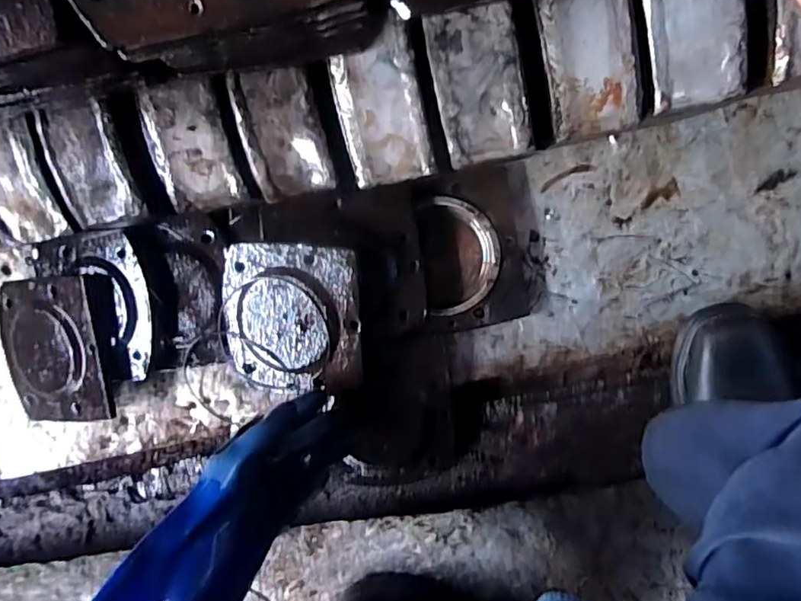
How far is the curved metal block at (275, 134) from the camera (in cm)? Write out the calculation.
Edge pixels: (264, 70), (298, 195)
Physical size ≈ 9.8 cm
Apparent size = √((298 − 264)² + (195 − 70)²) = 130 px
Focal length ≈ 570 px
Depth = focal length × physical size ÷ apparent size = 570 × 9.8 ÷ 130 = 43.0 cm
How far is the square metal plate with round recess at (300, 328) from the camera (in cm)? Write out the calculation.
Edge pixels: (290, 243), (289, 395)
Physical size ≈ 15.0 cm
Apparent size = √((290 − 289)² + (395 − 243)²) = 152 px
Depth = focal length × physical size ÷ apparent size = 570 × 15.0 ÷ 152 = 56.2 cm
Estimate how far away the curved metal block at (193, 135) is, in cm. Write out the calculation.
Edge pixels: (169, 82), (211, 210)
Physical size ≈ 10.1 cm
Apparent size = √((211 − 169)² + (210 − 82)²) = 135 px
Depth = focal length × physical size ÷ apparent size = 570 × 10.1 ÷ 135 = 42.6 cm
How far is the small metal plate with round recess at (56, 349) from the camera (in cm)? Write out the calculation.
Edge pixels: (36, 278), (68, 422)
Physical size ≈ 16.1 cm
Apparent size = √((68 − 36)² + (422 − 278)²) = 148 px
Depth = focal length × physical size ÷ apparent size = 570 × 16.1 ÷ 148 = 62.0 cm
